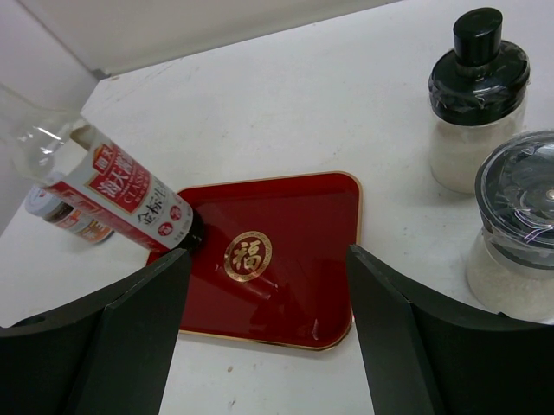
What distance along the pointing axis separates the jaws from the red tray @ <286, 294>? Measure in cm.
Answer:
The red tray @ <286, 294> is 6.1 cm ahead.
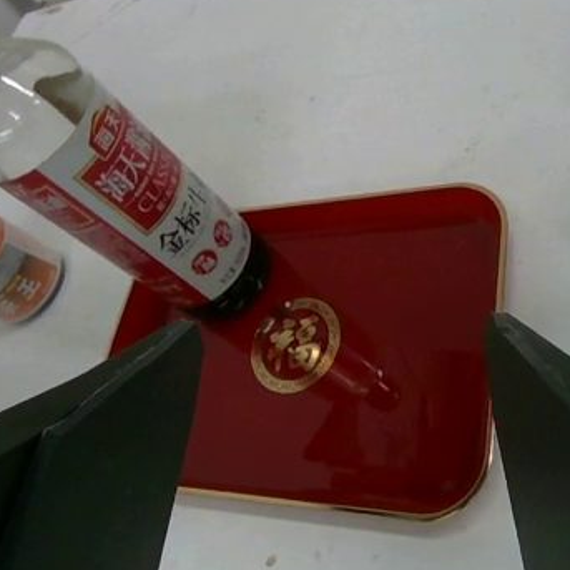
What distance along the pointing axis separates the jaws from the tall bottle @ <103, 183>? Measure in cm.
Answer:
The tall bottle @ <103, 183> is 12.7 cm ahead.
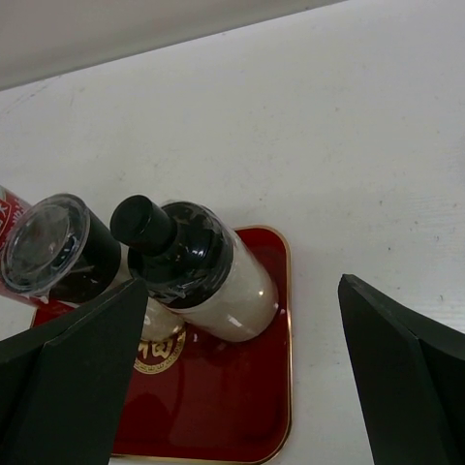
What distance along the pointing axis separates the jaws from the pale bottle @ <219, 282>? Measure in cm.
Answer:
The pale bottle @ <219, 282> is 3.3 cm ahead.
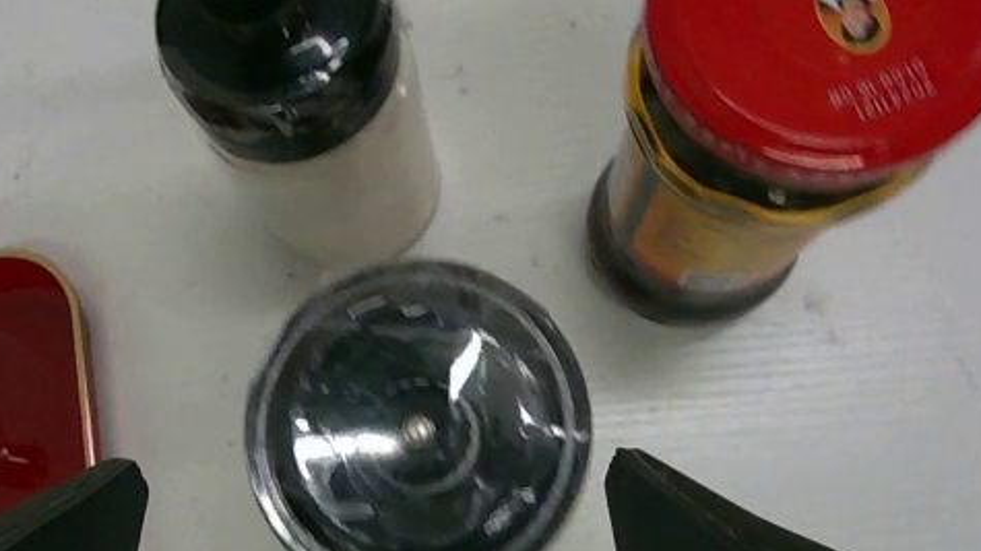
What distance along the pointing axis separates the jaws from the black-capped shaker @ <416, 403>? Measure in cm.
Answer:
The black-capped shaker @ <416, 403> is 0.9 cm ahead.
